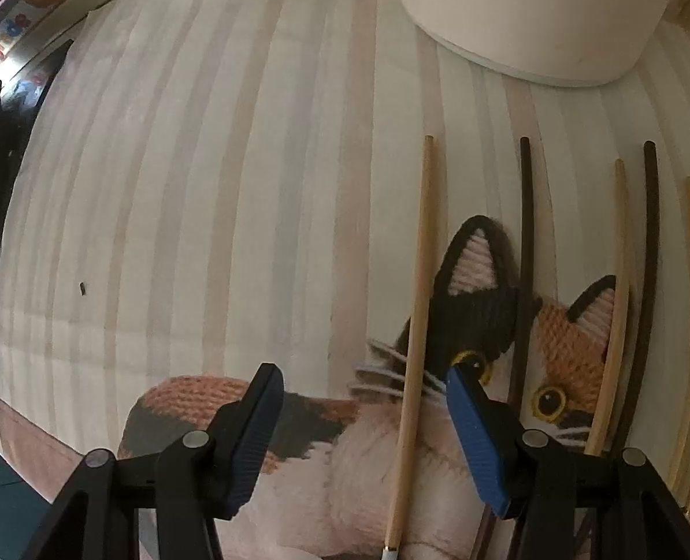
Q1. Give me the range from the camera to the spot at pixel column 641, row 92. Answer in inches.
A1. 5.4 inches

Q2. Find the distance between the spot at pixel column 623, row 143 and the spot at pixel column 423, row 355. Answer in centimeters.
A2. 16.0 centimeters

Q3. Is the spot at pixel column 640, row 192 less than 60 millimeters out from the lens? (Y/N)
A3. N

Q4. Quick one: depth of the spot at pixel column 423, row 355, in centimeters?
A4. 13.9 centimeters

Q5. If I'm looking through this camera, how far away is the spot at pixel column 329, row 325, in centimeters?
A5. 15.7 centimeters

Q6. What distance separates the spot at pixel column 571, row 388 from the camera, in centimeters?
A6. 12.8 centimeters

